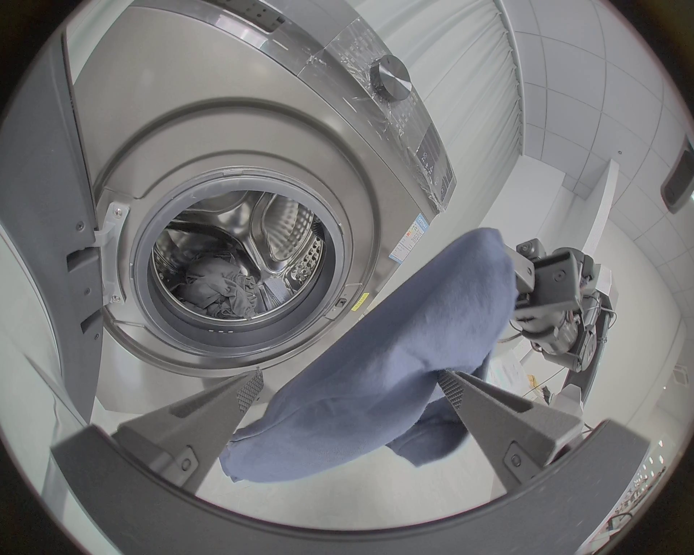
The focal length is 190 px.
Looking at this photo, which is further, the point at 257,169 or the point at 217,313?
the point at 217,313

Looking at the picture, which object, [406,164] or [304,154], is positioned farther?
[406,164]

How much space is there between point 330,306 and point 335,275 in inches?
3.35

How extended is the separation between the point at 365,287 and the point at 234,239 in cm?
37.3

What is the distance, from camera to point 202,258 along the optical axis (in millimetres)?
410

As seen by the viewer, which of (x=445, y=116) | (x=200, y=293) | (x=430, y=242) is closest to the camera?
(x=200, y=293)

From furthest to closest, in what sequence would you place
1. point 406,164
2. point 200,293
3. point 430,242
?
point 430,242 > point 200,293 > point 406,164

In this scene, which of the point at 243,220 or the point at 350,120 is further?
the point at 243,220

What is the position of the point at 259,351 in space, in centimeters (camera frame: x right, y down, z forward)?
(-17.7, 15.2, 34.5)

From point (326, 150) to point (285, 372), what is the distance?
0.494 m

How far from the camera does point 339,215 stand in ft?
0.872

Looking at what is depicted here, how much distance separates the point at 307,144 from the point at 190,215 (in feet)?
1.258

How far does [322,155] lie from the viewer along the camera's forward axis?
194mm

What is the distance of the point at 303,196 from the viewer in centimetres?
20.9

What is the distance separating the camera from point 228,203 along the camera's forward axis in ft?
1.279

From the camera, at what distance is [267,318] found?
38.3 cm

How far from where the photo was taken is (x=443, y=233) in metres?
1.642

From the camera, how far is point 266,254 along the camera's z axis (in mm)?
550

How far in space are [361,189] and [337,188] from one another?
0.123 feet

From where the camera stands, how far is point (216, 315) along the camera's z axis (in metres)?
0.358

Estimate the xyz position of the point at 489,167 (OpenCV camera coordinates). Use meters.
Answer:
(1.448, -1.109, 1.446)

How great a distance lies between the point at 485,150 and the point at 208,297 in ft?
7.062

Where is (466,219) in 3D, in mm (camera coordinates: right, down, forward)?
(1313, -627, 1787)
